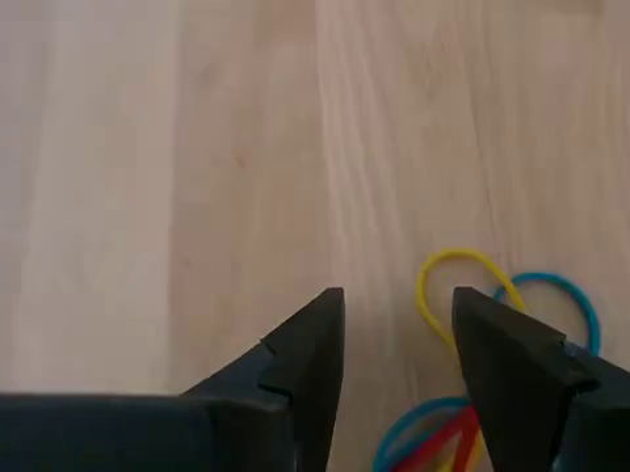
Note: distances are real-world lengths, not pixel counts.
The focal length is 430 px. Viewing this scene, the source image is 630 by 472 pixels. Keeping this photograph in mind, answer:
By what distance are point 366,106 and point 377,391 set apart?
8.3 cm

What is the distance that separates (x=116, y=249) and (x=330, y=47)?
0.300ft

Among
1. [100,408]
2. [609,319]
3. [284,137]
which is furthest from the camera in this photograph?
[284,137]

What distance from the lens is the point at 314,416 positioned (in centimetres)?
7.1

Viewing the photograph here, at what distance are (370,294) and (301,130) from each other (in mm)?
55

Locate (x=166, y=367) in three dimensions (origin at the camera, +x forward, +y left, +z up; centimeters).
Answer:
(12.0, 4.0, -3.6)

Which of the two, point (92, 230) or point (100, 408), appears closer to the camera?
point (100, 408)

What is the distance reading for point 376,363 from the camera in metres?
0.110

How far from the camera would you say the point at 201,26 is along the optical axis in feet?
0.492

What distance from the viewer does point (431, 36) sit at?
0.439 feet

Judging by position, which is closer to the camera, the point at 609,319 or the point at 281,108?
the point at 609,319

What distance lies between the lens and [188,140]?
139mm

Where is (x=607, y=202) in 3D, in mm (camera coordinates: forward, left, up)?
(110, -81, 9)

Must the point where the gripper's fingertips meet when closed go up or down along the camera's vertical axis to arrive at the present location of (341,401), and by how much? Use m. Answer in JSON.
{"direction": "down", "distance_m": 0.023}

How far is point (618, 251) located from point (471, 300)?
0.163ft

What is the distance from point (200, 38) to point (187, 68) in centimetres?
1.2

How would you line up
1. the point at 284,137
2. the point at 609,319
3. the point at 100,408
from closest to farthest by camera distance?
the point at 100,408, the point at 609,319, the point at 284,137

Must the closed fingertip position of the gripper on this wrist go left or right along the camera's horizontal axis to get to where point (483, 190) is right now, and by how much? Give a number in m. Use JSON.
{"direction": "right", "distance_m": 0.026}

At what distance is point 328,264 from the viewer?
12.0 cm

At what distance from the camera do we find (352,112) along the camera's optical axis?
5.18 inches

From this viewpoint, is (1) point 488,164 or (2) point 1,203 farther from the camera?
(2) point 1,203

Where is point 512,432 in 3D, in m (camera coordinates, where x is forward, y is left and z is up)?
(0.071, -0.035, -0.035)

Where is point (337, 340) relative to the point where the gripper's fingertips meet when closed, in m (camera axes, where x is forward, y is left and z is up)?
(-0.016, 0.017, -0.002)

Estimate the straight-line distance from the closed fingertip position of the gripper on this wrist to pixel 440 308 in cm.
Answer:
1.2

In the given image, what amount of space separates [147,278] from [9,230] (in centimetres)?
4.9

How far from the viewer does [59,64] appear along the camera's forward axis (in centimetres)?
15.5

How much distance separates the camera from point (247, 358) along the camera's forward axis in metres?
0.070
